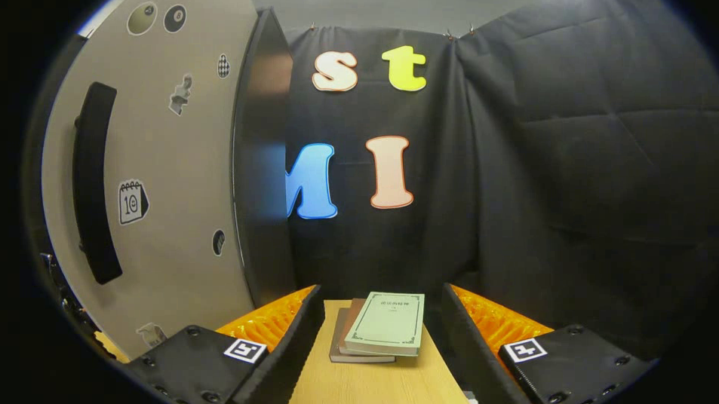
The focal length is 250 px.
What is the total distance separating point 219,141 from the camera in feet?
1.09

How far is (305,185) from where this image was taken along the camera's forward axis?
887 millimetres

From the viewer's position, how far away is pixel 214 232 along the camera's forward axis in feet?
1.06

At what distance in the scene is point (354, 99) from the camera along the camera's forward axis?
88.3 centimetres

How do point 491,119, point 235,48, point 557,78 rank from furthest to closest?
point 491,119 → point 557,78 → point 235,48

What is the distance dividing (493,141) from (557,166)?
0.26 metres

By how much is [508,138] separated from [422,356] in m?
0.83

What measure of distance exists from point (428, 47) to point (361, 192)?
2.667 ft

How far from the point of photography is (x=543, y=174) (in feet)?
1.94

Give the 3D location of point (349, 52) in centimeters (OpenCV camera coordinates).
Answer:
(-6.0, -73.1, 86.3)

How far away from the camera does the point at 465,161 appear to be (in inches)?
33.49

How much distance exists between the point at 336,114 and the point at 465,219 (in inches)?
26.90

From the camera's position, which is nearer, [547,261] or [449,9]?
[547,261]

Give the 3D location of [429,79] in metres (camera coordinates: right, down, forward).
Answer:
(0.286, -0.585, 0.866)

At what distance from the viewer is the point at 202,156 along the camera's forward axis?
0.957ft

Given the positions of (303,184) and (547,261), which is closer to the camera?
(547,261)

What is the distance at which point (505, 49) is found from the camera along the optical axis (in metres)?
0.61

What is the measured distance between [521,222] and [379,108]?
0.72 metres

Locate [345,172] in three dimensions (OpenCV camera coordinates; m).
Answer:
(-0.054, -0.122, 0.897)

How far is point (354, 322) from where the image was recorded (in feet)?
2.11

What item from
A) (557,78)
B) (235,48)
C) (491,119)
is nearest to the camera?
(235,48)

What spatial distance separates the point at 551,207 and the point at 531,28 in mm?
748

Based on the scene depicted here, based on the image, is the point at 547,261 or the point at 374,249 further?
the point at 374,249
